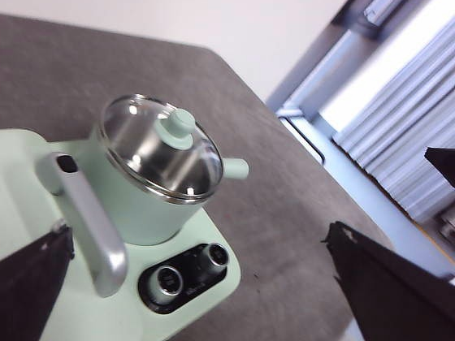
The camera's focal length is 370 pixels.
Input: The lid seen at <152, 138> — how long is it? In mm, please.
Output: 151 millimetres.
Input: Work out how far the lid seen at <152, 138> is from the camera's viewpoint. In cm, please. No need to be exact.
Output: 40 centimetres.
